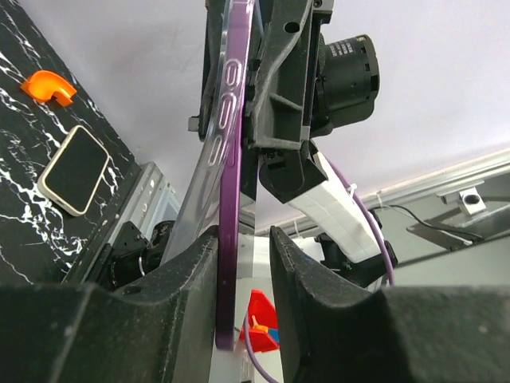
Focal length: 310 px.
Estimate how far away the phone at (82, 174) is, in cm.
47.1
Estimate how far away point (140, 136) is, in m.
0.656
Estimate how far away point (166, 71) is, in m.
0.570
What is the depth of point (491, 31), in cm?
52.6
